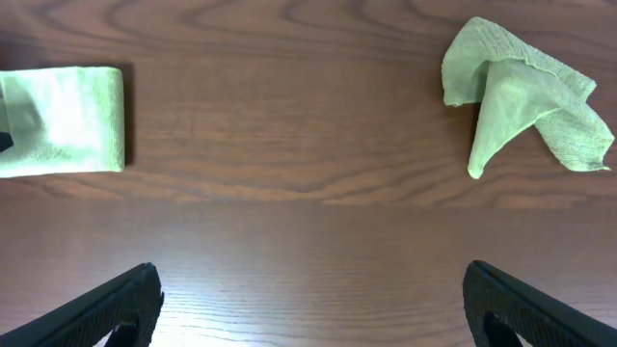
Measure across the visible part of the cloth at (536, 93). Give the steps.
Actual size ≈ 19.2 cm
Opposite edges: (444, 99), (592, 90)
Size in the image = √((592 - 444)² + (99 - 90)²) = 148 px
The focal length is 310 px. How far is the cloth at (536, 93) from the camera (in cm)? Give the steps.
Depth = focal length · actual size / size in the image = 310 · 19.2 / 148 = 40.2 cm
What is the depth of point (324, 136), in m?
0.403
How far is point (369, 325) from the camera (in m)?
0.377
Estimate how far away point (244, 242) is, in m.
0.386
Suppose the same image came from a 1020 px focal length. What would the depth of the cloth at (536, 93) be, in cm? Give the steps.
Depth = focal length · actual size / size in the image = 1020 · 19.2 / 148 = 132.3 cm
